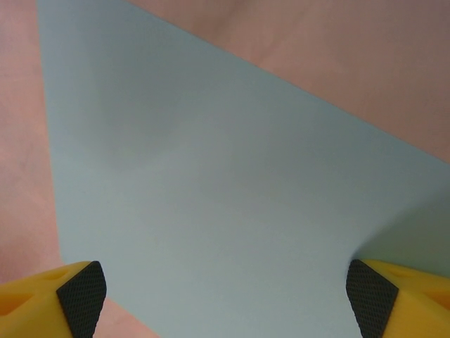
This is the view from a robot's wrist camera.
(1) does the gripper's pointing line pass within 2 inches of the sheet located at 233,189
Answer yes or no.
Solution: yes
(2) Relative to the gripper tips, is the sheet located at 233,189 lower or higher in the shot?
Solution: higher
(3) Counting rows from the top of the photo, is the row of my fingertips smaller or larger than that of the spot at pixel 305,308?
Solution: smaller
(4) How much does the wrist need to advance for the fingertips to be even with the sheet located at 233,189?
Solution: 19 millimetres
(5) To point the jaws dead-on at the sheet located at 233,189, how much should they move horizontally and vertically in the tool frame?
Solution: right 3 millimetres; up 22 millimetres
